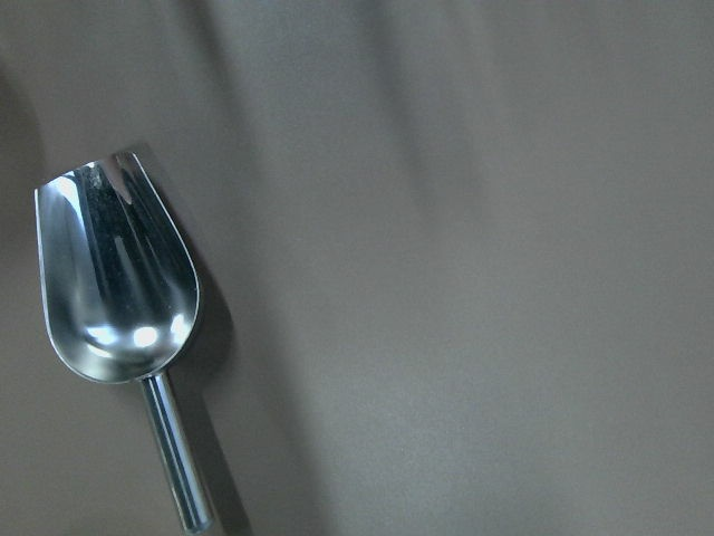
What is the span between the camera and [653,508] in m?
0.355

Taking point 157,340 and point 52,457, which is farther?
point 52,457

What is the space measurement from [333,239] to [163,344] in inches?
4.99

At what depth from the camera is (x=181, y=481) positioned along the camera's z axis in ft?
1.001

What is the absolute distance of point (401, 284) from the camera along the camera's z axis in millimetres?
350

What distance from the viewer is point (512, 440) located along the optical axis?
355 millimetres

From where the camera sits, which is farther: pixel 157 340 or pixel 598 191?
pixel 598 191

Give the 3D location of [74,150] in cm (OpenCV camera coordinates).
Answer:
(-19.3, -7.9, 35.1)

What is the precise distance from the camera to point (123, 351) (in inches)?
12.54

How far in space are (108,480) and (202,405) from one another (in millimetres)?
87

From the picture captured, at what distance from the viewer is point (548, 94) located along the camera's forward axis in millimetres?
340

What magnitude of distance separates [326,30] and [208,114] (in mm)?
96

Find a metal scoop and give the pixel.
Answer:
(117,290)

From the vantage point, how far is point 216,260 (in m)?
0.352

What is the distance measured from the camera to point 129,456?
362 mm

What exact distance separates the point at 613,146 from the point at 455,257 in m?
0.126

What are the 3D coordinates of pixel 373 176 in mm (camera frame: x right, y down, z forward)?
(10, -60, 347)
